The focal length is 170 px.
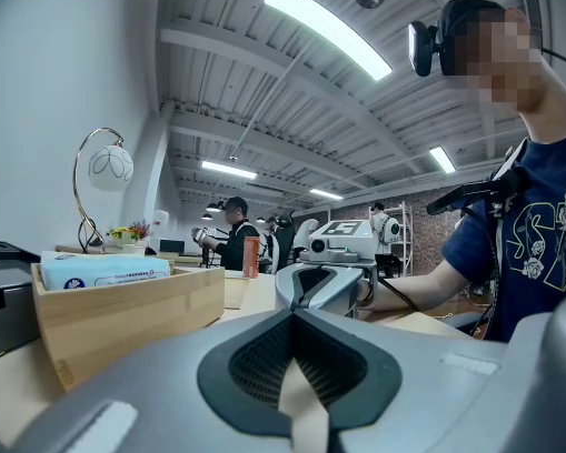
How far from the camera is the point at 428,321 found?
213 mm

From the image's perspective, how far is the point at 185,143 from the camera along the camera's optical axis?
3.02m

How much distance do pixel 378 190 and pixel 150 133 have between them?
4947 mm

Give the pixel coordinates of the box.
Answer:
(135, 322)

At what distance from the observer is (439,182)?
2918mm

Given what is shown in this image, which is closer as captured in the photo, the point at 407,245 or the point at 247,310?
the point at 247,310

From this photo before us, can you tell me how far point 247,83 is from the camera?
1.78m

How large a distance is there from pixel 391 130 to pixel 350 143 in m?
0.79

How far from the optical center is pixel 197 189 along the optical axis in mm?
4468

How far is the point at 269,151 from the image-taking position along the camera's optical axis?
287.8 cm

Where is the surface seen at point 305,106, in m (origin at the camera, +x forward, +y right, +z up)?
(2.136, 0.314, 1.759)

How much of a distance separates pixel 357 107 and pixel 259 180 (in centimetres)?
283.6

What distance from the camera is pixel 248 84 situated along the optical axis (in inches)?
70.83

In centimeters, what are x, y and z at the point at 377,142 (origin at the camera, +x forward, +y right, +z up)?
(269.5, 174.6, 157.6)

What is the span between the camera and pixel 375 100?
1.81 metres

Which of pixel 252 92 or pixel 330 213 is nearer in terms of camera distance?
pixel 252 92

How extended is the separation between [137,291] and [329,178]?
4.49 m

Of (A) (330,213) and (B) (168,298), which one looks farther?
(A) (330,213)

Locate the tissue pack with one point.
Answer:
(101, 270)
